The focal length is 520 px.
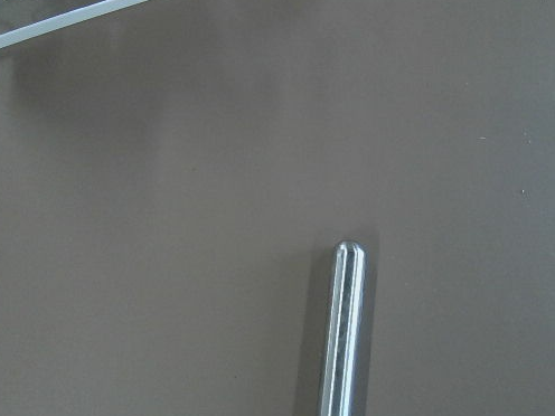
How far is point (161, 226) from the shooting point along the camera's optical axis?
0.380 m

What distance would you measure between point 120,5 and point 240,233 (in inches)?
7.44

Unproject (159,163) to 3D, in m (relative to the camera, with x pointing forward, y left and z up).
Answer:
(0.384, 0.085, 0.032)

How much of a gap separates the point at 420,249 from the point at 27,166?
0.953 feet

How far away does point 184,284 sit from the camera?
14.82 inches

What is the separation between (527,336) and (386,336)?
103 mm

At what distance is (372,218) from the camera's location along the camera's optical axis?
377mm

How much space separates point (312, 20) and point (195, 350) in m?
0.256

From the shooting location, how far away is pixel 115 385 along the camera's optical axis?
37.2 centimetres

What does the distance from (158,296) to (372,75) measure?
22.5cm

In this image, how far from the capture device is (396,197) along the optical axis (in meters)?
0.378

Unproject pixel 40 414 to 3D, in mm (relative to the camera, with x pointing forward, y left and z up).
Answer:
(372, 166, -145)

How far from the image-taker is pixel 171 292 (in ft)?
1.234

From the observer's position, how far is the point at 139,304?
0.376 meters

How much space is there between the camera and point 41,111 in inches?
15.33

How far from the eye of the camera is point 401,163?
0.380 meters

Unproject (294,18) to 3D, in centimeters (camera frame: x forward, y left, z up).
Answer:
(39.1, -1.3, 14.1)

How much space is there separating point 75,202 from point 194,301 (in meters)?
0.111
